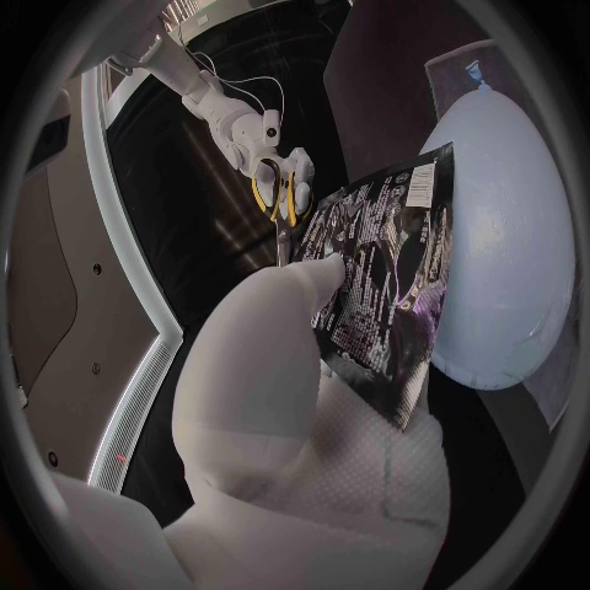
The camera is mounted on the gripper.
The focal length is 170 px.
Estimate the camera's range to pixel (164, 290). (in meters) Tell me briefly. 1.28m, roughly.
which of pixel (219, 198) and pixel (156, 262) does the camera see from farther away
Tell me briefly. Pixel (156, 262), I'd say.
I want to know how far pixel (153, 342) is from the camera. (in meters) Tell me briefly. Roughly 1.08m from the viewpoint.
Along the viewing direction, how far away is pixel (146, 295), in meters? Tell me briefly. Estimated at 1.11m.
Tell me the distance between the camera and pixel (273, 236). (in meters) Tell me briefly. That's 1.14m.
How far into the scene is pixel (197, 273), counting from the camera, in meters? Tell me briefly. 1.21m or so.
Measure the straight-line distance from pixel (219, 198) to pixel (273, 236). (in meters) Tell me briefly. Straight line: 0.44m.
